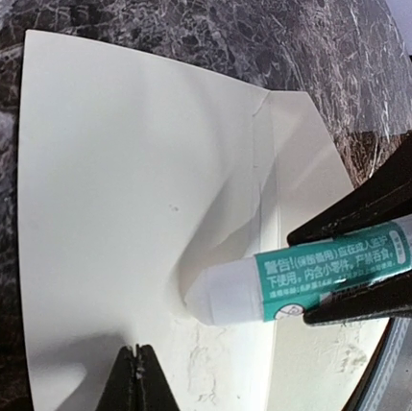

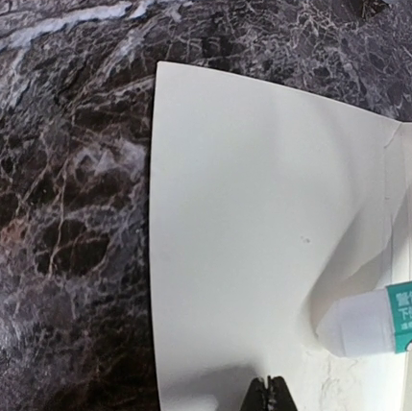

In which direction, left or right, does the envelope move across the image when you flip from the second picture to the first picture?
Left.
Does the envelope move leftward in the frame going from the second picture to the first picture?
Yes.
